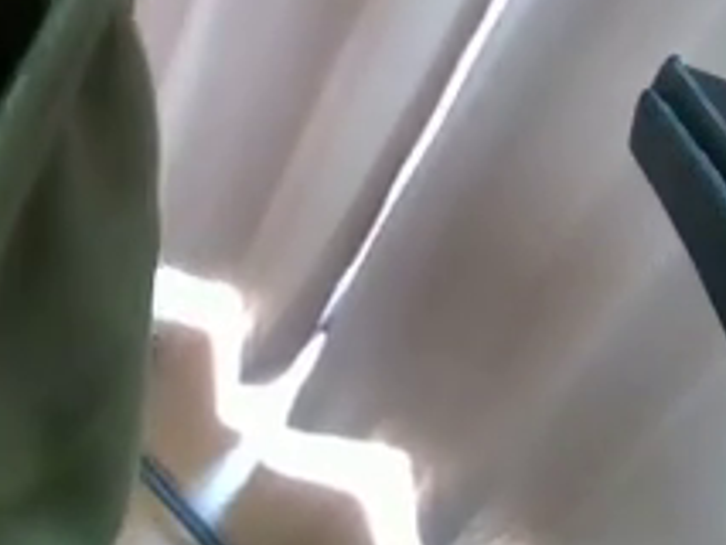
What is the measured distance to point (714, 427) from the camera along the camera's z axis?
958 mm

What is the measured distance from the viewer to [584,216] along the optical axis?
88.3 cm

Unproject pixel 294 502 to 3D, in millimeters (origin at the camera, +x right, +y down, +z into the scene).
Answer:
(-72, 227, 1144)

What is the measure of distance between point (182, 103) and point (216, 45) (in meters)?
0.105

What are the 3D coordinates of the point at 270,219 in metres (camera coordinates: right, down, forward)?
(-0.093, -0.053, 1.100)

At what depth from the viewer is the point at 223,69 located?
3.272 feet

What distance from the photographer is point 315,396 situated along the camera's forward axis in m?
1.213

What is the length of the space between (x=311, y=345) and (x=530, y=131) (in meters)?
0.433

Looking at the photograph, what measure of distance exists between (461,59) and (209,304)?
1.628 feet

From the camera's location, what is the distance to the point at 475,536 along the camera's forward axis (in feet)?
3.872

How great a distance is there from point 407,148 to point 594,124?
0.573 ft

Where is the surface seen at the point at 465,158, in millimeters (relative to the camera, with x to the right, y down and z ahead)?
(79, -93, 911)

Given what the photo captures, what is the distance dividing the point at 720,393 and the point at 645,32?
1.028ft

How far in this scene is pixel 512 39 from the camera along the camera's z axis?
813mm

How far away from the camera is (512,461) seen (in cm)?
112.6

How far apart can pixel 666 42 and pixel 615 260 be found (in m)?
0.201

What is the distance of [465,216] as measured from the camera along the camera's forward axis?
954 millimetres

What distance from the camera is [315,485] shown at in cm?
115.9
